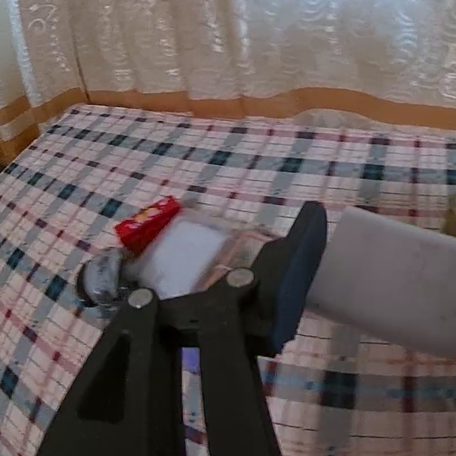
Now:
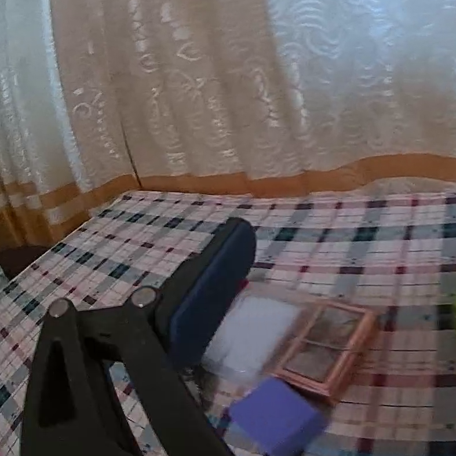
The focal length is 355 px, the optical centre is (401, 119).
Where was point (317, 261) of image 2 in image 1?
[245, 187]
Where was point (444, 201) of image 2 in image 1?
[369, 141]
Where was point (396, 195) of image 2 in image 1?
[326, 128]
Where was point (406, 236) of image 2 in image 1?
[328, 172]
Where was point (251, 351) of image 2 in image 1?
[182, 275]
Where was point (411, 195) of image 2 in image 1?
[339, 130]
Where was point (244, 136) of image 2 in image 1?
[188, 57]
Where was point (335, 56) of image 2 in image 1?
out of view
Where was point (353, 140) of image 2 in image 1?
[291, 71]
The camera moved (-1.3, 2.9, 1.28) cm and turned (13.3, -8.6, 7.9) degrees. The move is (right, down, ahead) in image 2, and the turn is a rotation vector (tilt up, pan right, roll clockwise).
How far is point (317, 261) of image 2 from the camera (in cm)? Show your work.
Same point in image 1: (245, 187)
Lens distortion: too large to triangulate
Estimated depth ≈ 29.2 cm
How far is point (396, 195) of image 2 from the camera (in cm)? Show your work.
Same point in image 1: (326, 128)
Lens distortion: small
Corrected for the turn = (326, 128) rotated by (-13.3, 8.6, -7.9) degrees = (386, 218)
Shift in y = 218 − 195 = 23 px
Pixels from centre = 218 − 119 = 99 px
Depth = (focal length × move down − pixels from centre × move ahead) ÷ shift = (355 × 2.9 − 99 × 1.28) ÷ 23 = (1029.5 − 126.72) ÷ 23 = 902.78 ÷ 23 = 39.3 cm
